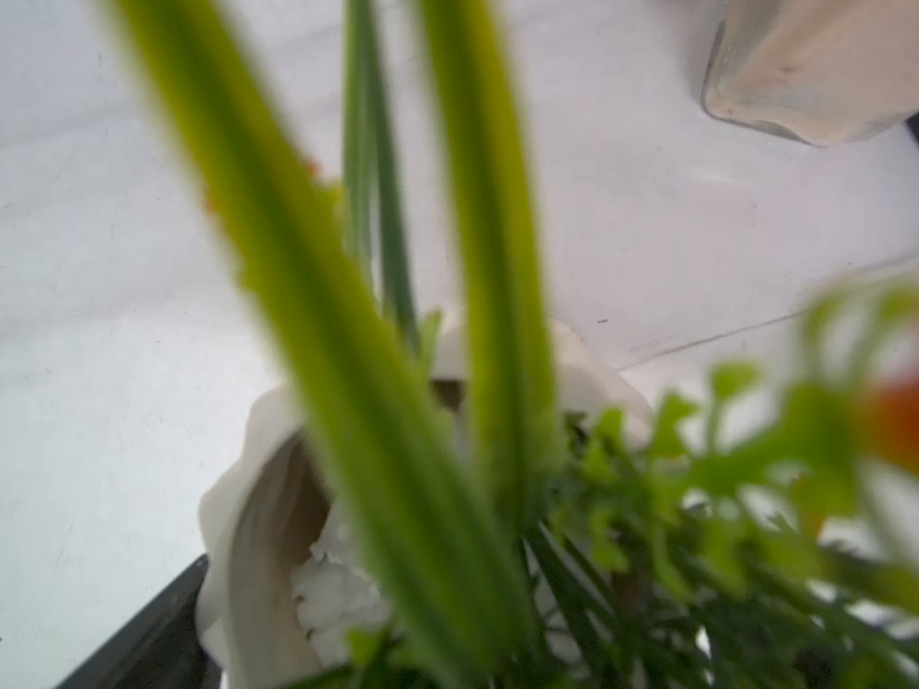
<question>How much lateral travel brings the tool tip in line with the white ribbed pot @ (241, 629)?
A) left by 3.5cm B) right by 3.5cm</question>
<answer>A)</answer>
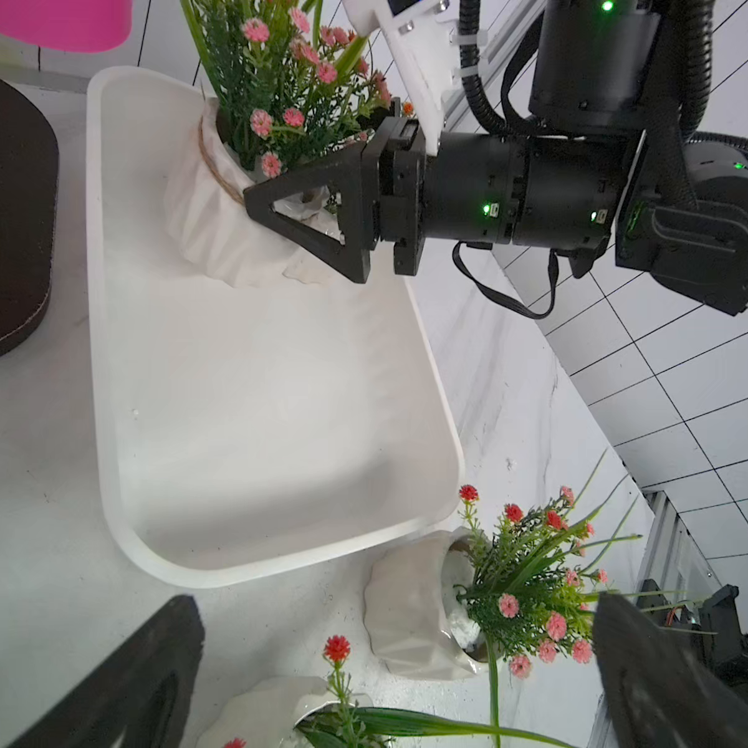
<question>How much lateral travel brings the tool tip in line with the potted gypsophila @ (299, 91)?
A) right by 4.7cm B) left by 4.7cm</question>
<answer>B)</answer>
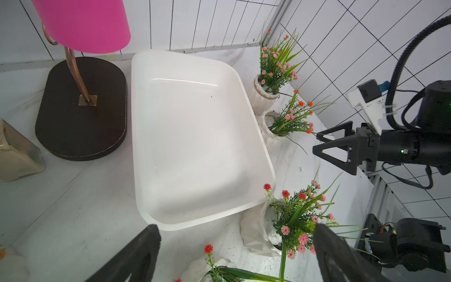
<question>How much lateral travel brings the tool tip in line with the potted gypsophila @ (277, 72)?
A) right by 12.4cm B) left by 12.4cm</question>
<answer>A)</answer>
